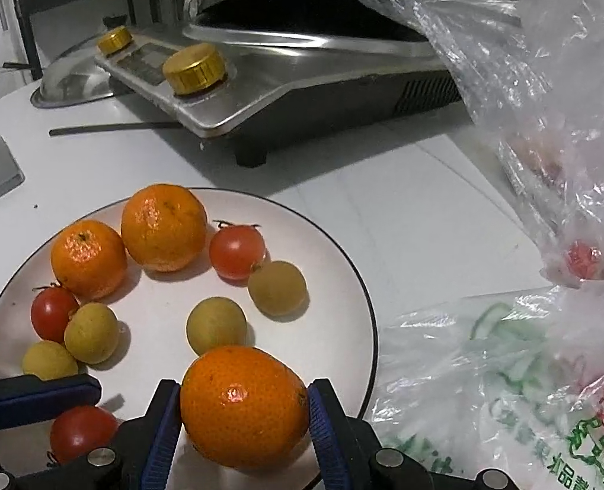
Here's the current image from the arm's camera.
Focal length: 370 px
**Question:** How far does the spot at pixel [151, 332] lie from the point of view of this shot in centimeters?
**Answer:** 15.8cm

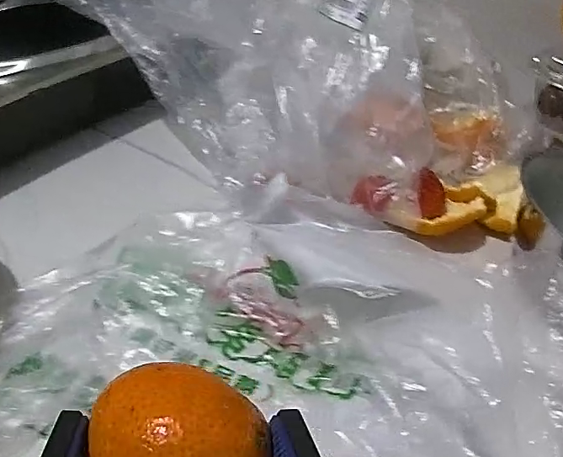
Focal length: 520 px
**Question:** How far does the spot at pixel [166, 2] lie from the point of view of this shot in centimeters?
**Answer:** 33.3cm

